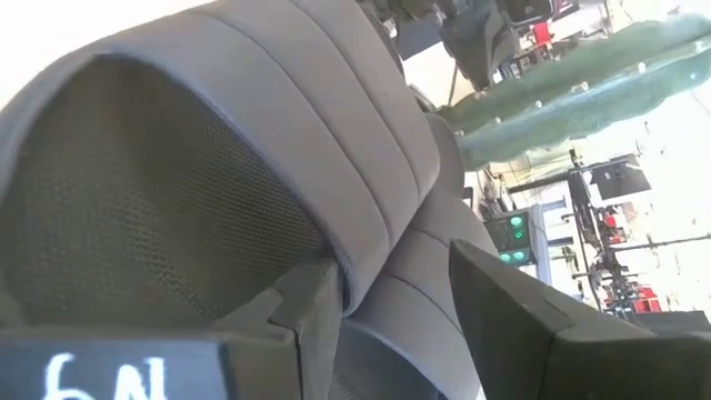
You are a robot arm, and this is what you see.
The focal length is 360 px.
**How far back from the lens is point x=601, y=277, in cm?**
358.8 cm

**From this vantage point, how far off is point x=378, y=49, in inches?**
4.7 in

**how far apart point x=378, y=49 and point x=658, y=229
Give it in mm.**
4902 mm

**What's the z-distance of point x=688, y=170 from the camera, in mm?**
3855 mm

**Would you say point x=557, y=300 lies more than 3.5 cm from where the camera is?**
yes

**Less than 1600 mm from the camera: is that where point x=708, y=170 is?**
no

